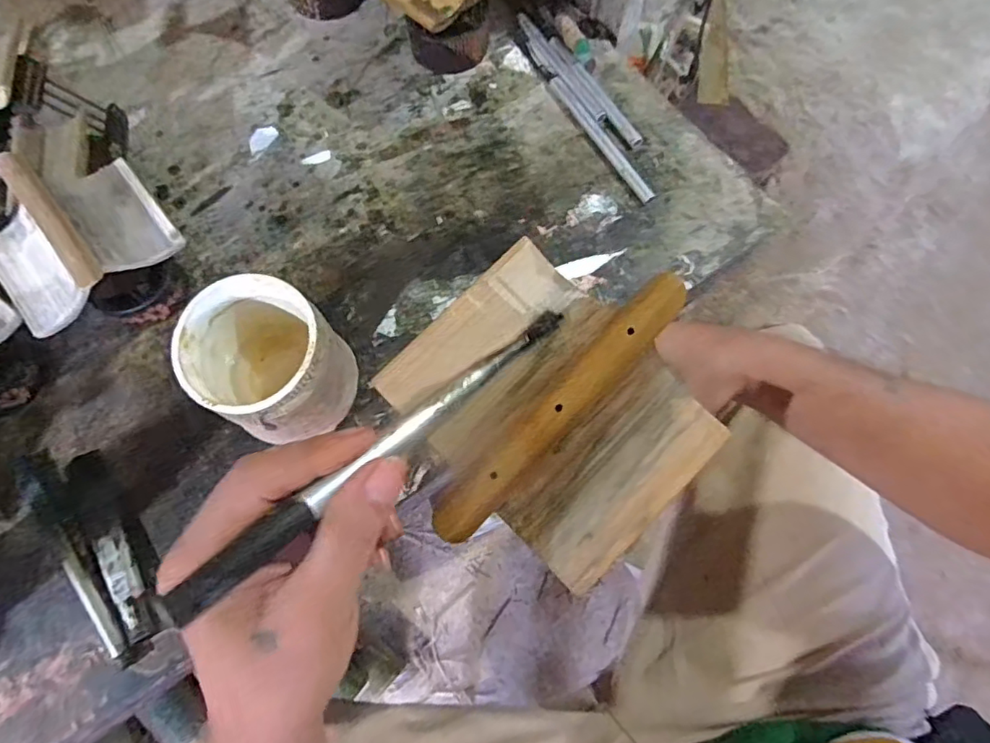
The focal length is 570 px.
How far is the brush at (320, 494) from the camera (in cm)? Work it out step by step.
Edge pixels: (165, 621), (550, 312)
Real size parallel to the image plane ≈ 21.0 cm
Size in pixels = √((550 − 165)² + (621 − 312)²) = 494 px
Depth = focal length × real size ÷ size in pixels = 570 × 21.0 ÷ 494 = 24.2 cm
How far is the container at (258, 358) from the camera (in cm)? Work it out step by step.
Edge pixels: (170, 358), (355, 358)
Real size parallel to the image plane ≈ 14.0 cm
Size in pixels = 355 − 170 = 185 px
Depth = focal length × real size ÷ size in pixels = 570 × 14.0 ÷ 185 = 43.1 cm
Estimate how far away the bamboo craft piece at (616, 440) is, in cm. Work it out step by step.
Edge pixels: (446, 309), (655, 520)
Real size parallel to the image plane ≈ 14.7 cm
Size in pixels = √((655 − 446)² + (520 − 309)²) = 297 px
Depth = focal length × real size ÷ size in pixels = 570 × 14.7 ÷ 297 = 28.2 cm
